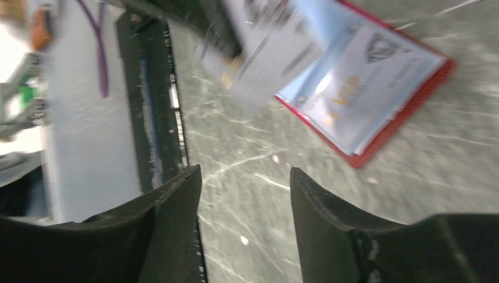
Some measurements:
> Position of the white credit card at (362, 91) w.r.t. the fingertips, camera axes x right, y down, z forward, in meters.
(0.093, -0.058, 0.055)
